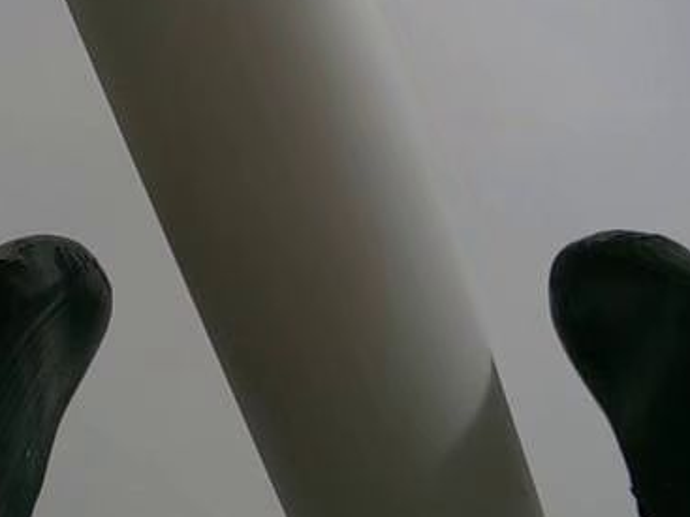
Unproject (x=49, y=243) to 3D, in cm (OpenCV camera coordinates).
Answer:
(-3.6, -0.2, 8.9)

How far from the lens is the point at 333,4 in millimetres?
76

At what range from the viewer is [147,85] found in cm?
7.6

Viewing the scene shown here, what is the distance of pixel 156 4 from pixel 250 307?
3.3cm

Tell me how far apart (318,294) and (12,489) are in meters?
0.036

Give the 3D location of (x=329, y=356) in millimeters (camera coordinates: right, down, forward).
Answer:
(-2, 10, 83)

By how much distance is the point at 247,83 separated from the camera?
7.4 centimetres

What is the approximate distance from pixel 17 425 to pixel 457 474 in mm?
47

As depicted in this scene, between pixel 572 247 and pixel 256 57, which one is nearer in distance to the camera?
pixel 256 57

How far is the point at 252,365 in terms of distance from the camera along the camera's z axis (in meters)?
0.086

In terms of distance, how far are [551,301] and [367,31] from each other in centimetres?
4.7

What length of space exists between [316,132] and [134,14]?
2.2cm

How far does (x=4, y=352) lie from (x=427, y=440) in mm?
45

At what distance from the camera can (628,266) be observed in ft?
0.296

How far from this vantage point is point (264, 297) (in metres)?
0.082

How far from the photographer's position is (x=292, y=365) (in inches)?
3.32

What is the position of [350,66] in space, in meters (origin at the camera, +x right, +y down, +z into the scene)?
(0.001, -0.020, 0.078)

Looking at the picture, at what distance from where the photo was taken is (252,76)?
0.243 feet

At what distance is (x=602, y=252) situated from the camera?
0.313 ft
